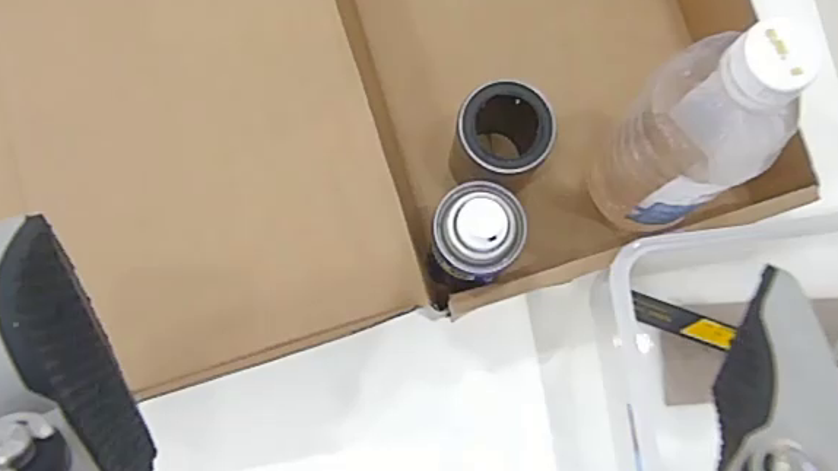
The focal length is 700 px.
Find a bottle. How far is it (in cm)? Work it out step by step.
Position in the image: (716, 114)
Opposite edges: (663, 67), (740, 182)
Size in pixels = √((740 − 663)² + (182 − 67)²) = 138 px
Real size ≈ 5.9 cm
Depth = focal length × real size ÷ size in pixels = 700 × 5.9 ÷ 138 = 29.9 cm
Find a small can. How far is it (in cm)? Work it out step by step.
Position in the image: (476, 242)
Opposite edges: (477, 181), (477, 286)
Size in pixels = 286 − 181 = 105 px
Real size ≈ 4.9 cm
Depth = focal length × real size ÷ size in pixels = 700 × 4.9 ÷ 105 = 32.7 cm
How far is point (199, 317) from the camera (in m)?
0.365
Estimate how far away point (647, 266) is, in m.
0.418
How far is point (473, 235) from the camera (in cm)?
32.0
